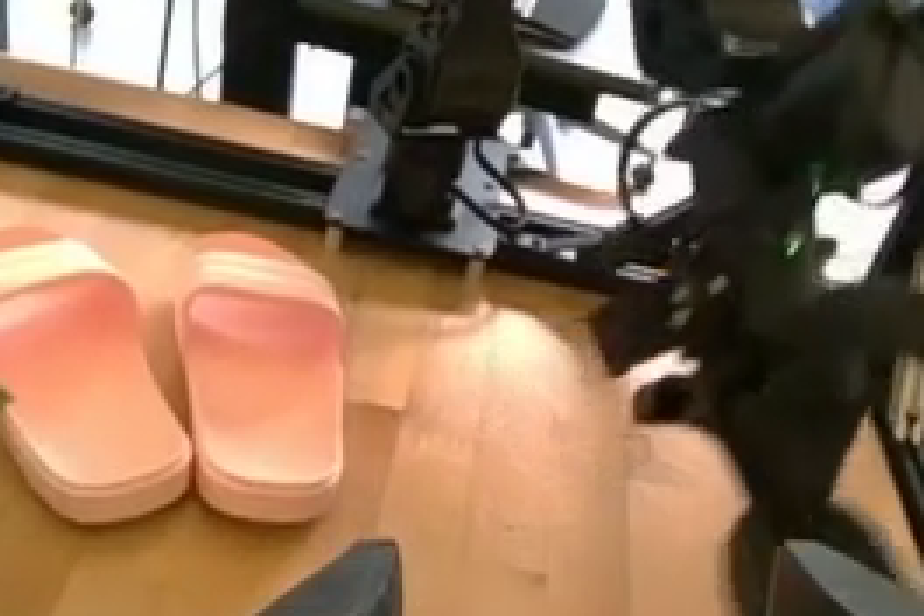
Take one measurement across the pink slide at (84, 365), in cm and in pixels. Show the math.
Actual size ≈ 9.6 cm
Edge pixels: (1, 420), (142, 328)
Size in pixels = √((142 - 1)² + (420 - 328)²) = 168 px
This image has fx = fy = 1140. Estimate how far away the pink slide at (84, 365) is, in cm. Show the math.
Distance = focal length · actual size / size in pixels = 1140 · 9.6 / 168 = 65.1 cm
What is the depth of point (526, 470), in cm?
68.2
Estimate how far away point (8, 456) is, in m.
0.59
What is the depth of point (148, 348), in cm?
68.9
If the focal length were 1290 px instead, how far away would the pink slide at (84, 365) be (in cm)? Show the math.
Distance = focal length · actual size / size in pixels = 1290 · 9.6 / 168 = 73.7 cm
